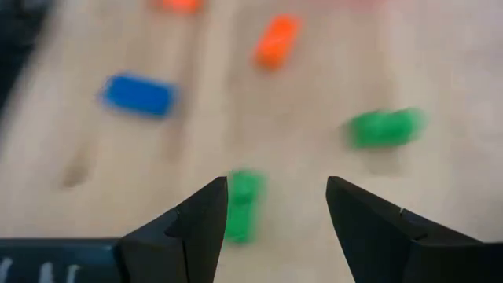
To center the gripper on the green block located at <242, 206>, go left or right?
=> left
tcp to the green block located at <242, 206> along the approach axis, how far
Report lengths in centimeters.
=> about 8.8 centimeters
